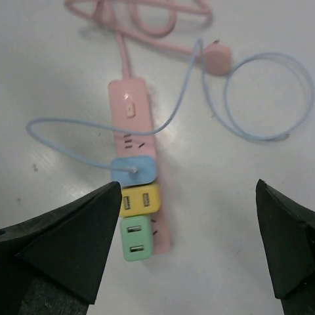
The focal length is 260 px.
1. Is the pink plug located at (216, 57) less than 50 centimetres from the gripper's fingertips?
Yes.
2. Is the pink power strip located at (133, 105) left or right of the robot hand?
left
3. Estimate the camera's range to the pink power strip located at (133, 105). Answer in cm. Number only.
28.8
